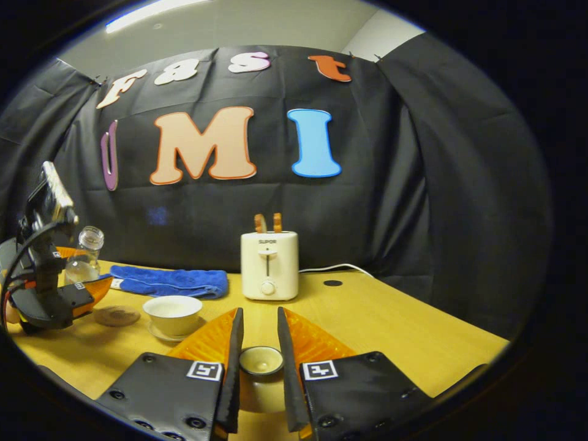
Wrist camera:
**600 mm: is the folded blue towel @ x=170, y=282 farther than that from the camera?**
No

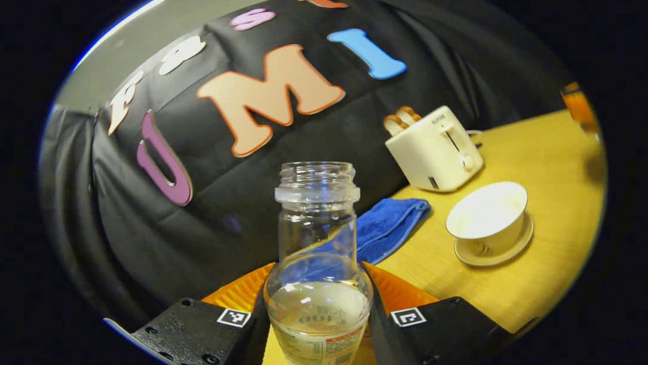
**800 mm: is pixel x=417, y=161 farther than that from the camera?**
No

